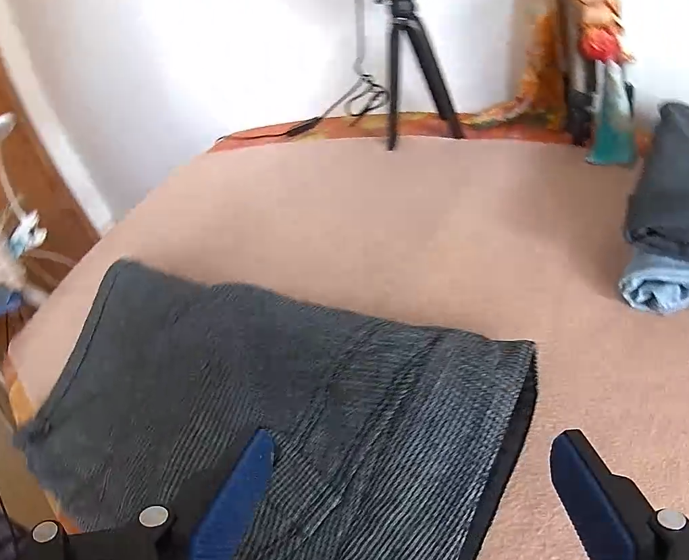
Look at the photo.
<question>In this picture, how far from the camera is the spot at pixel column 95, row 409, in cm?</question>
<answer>27.2 centimeters</answer>
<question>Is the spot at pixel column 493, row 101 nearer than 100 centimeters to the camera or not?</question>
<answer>yep</answer>
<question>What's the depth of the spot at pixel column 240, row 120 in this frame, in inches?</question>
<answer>29.7 inches</answer>
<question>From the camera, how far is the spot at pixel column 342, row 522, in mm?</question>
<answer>165 millimeters</answer>
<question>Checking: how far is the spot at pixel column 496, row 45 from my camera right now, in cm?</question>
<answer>42.4 centimeters</answer>
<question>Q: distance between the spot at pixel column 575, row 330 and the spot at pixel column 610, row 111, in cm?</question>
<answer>24.8 centimeters</answer>
